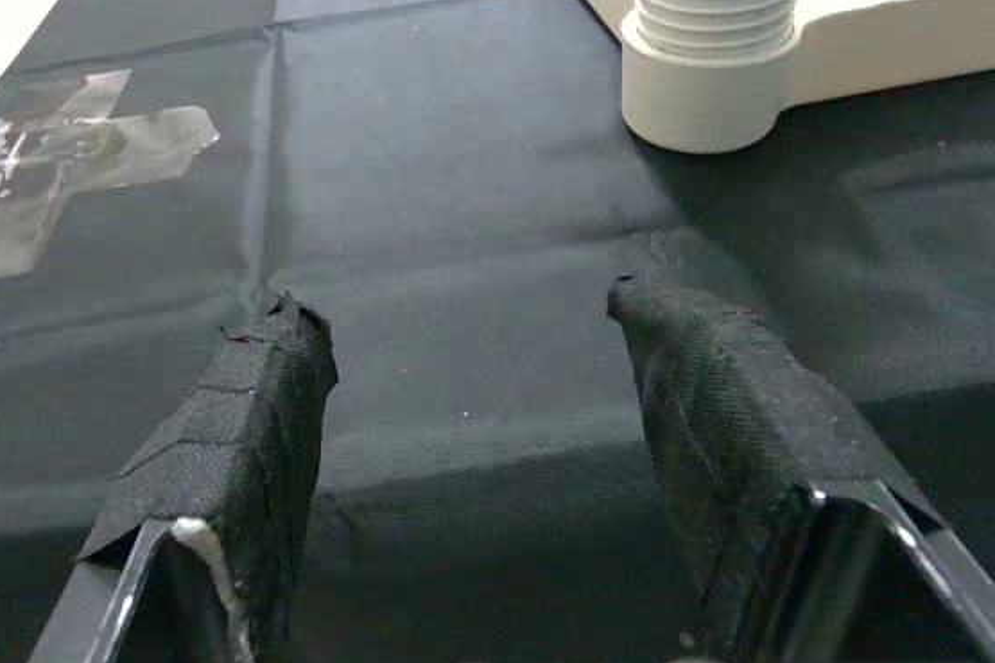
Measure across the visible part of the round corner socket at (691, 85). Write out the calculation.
True span ~ 5.4 cm
Opposite edges: (623, 78), (790, 96)
Apparent span = sqrt((790 - 623)**2 + (96 - 78)**2) = 168 px
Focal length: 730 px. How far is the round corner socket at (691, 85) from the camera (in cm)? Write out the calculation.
Depth = focal length * true span / apparent span = 730 * 5.4 / 168 = 23.5 cm
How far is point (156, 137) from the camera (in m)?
0.301
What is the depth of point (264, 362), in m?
0.080
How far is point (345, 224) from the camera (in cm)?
23.9
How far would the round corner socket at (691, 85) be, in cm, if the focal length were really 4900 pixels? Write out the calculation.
Depth = focal length * true span / apparent span = 4900 * 5.4 / 168 = 157.5 cm
